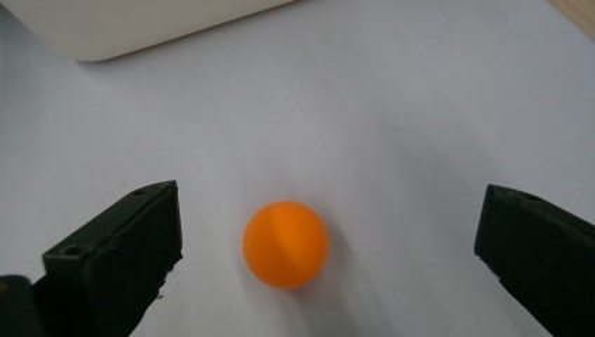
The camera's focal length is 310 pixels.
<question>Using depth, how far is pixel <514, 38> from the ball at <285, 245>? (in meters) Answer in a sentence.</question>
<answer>The vector from pixel <514, 38> to the ball at <285, 245> has a length of 0.225 meters.</answer>
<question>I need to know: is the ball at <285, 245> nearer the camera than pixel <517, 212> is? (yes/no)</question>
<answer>no</answer>
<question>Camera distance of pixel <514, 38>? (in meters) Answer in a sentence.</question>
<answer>Along the camera's viewing axis, pixel <514, 38> is 0.219 meters out.</answer>
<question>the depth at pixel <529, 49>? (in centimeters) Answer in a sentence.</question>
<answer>The range from the camera to pixel <529, 49> is 21.4 centimeters.</answer>
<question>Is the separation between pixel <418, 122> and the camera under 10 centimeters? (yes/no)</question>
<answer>no</answer>
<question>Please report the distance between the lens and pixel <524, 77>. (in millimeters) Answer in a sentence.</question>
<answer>The z-distance from the camera to pixel <524, 77> is 205 millimeters.</answer>
